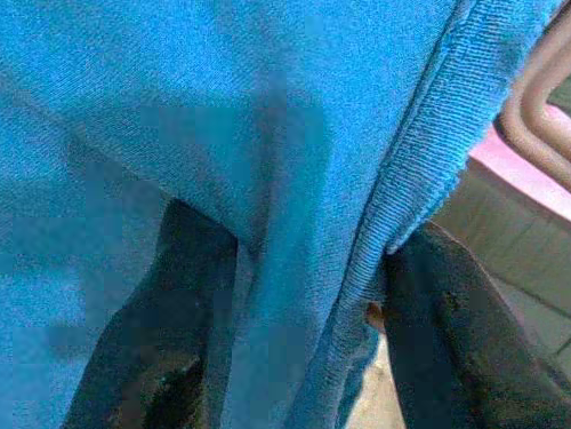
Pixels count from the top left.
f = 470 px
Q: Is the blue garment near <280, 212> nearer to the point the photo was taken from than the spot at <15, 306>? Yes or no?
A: yes
